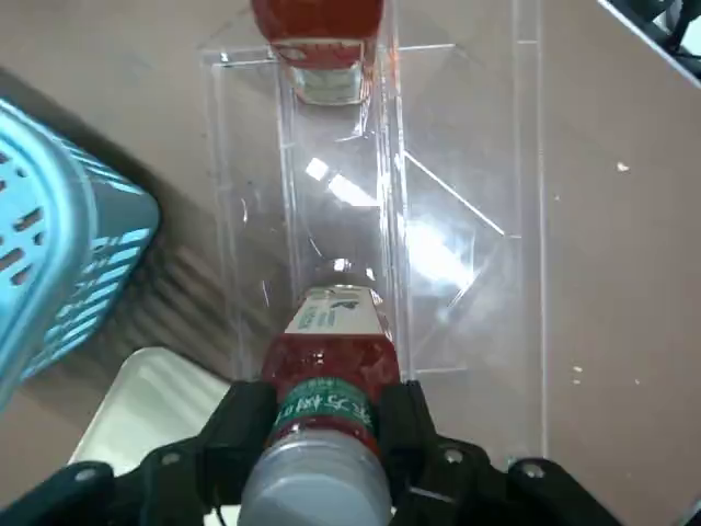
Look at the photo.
The distance from the camera to pixel (162, 20) is 0.379 metres.
Along the camera's viewing axis, pixel (587, 49) is 0.382 metres out.
The 3D distance between pixel (520, 373) and pixel (454, 114) comes to 0.258 metres.
The range from the camera to pixel (629, 309) is 0.410 metres.
